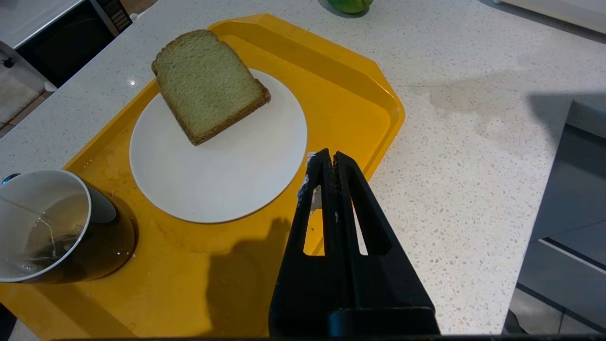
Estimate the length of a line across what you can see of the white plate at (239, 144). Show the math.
Actual span ≈ 19.6 cm
Opposite edges: (132, 173), (306, 127)
Apparent span = sqrt((306 - 132)^2 + (173 - 127)^2) = 180 px
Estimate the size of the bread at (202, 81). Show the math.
Actual span ≈ 10.0 cm
Opposite edges: (167, 104), (239, 59)
Apparent span = sqrt((239 - 167)^2 + (104 - 59)^2) = 85 px
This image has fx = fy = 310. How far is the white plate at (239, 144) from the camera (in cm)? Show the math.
Depth = focal length * actual span / apparent span = 310 * 19.6 / 180 = 33.8 cm
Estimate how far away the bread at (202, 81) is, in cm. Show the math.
Depth = focal length * actual span / apparent span = 310 * 10.0 / 85 = 36.5 cm
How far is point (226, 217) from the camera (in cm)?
32.4
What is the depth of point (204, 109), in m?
0.351
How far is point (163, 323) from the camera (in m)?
0.288
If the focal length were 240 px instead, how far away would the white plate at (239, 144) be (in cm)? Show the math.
Depth = focal length * actual span / apparent span = 240 * 19.6 / 180 = 26.1 cm
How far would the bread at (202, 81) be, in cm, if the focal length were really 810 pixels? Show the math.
Depth = focal length * actual span / apparent span = 810 * 10.0 / 85 = 95.3 cm
